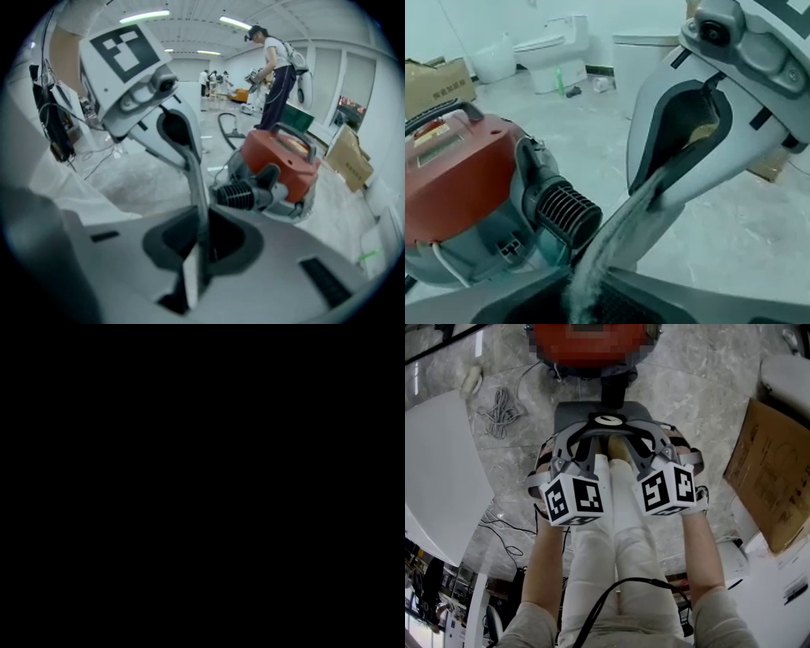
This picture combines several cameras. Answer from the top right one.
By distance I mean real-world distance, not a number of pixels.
Prompt: What's the spatial distance between the spot at pixel 436,206 and the spot at pixel 723,84?
Response: 24.2 centimetres

Prompt: How far away does the spot at pixel 436,206 sit from the point where this was shot?
Response: 12.0 centimetres

Prompt: Estimate the distance from the camera to the spot at pixel 627,57.
Response: 85.5 centimetres

Prompt: How far into the scene is the spot at pixel 560,6, counting from the camera?
Response: 169.6 centimetres

